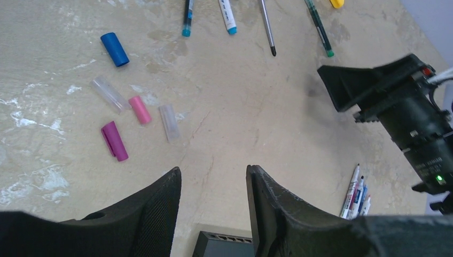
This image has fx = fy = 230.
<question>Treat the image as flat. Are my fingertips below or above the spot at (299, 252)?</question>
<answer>above</answer>
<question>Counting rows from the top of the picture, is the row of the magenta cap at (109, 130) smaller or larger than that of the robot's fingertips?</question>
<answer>smaller</answer>
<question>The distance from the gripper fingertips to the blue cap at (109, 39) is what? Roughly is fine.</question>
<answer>approximately 0.18 metres</answer>
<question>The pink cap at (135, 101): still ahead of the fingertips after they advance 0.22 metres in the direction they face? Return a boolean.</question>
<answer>false</answer>
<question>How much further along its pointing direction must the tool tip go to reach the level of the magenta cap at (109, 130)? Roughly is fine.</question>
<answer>approximately 0.07 metres</answer>
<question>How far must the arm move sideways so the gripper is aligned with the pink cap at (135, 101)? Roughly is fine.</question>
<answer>left: 0.09 metres</answer>
